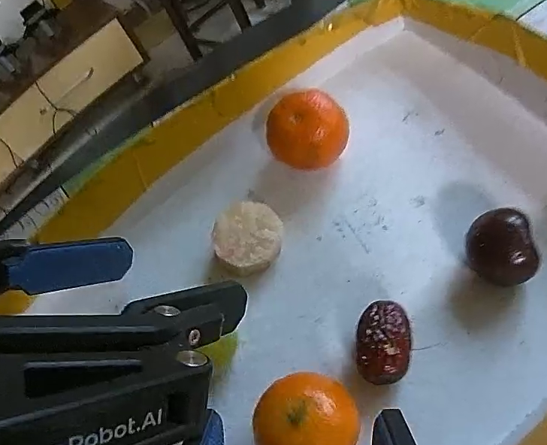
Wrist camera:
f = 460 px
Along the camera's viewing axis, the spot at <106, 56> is 1.513 metres out.
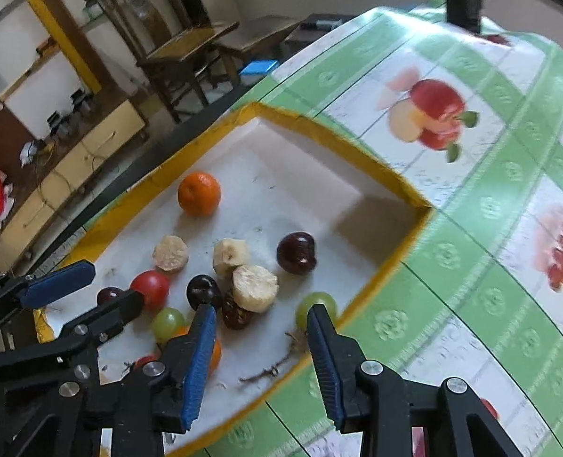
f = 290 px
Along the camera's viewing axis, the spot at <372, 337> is 0.179 metres out.
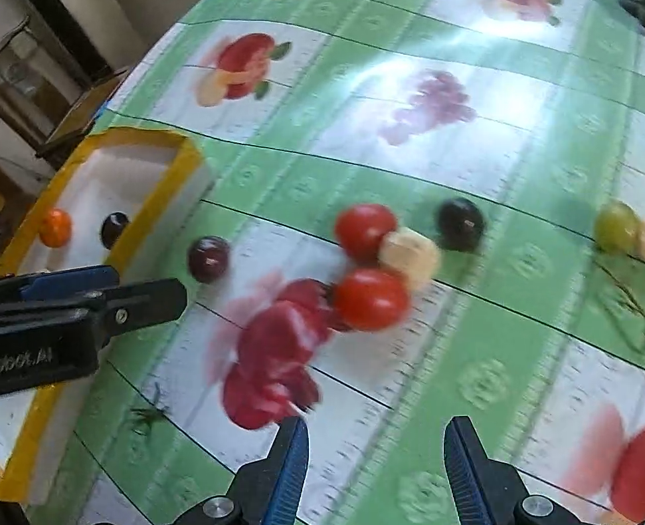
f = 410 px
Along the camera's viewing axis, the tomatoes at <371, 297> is 0.185 metres out.
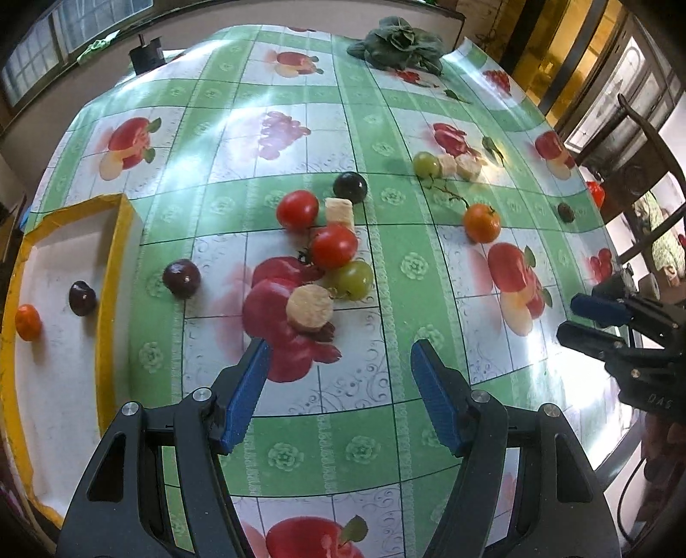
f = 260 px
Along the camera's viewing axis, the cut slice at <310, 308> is 0.166 metres out.
